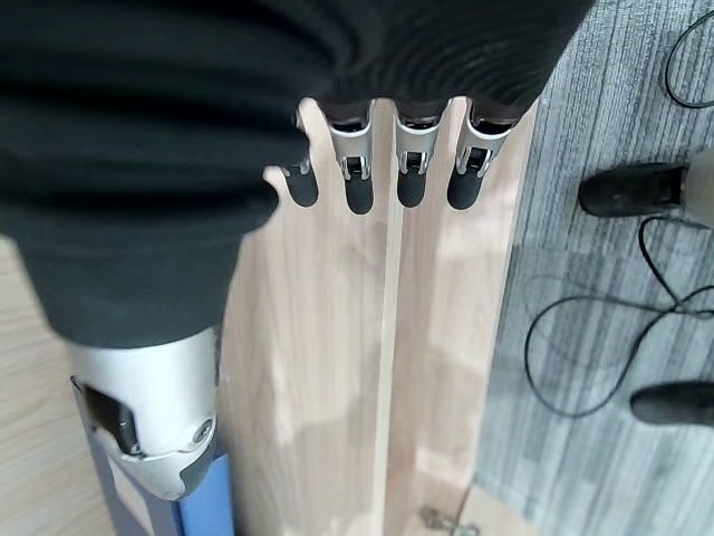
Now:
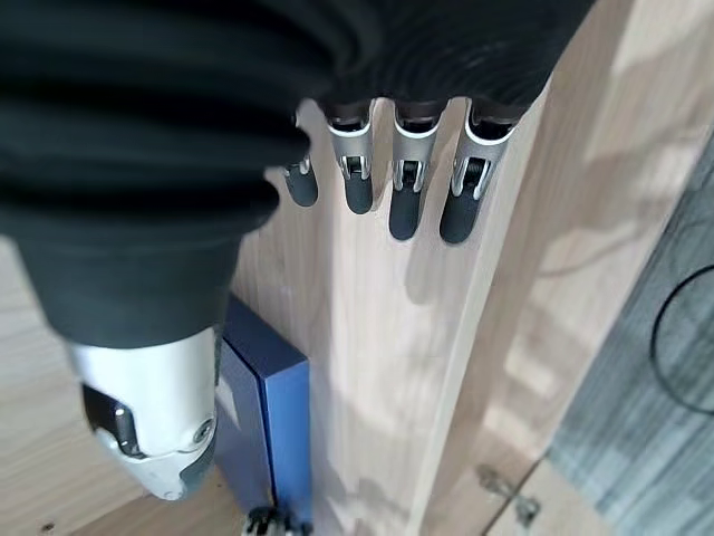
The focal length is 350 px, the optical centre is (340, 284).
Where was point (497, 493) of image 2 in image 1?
[441, 529]
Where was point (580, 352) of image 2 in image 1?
[475, 379]
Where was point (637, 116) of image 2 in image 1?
hidden
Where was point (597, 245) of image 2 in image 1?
[466, 292]
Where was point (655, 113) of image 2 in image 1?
[480, 196]
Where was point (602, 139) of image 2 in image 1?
[451, 216]
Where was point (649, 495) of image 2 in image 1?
[558, 489]
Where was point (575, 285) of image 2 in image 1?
[458, 326]
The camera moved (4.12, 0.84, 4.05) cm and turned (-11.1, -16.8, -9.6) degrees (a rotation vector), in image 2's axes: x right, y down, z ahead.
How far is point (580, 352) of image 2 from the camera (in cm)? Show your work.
In image 1: (475, 379)
Lens distortion: small
Corrected for the turn = (475, 379) rotated by (11.1, 16.8, 9.6) degrees = (587, 351)
Parallax in x = 587 − 580 = 7 px, too small to triangulate
Estimated depth ≈ 51.3 cm
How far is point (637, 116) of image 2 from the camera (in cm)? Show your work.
In image 1: hidden, so can't triangulate
Estimated depth ≈ 39.4 cm
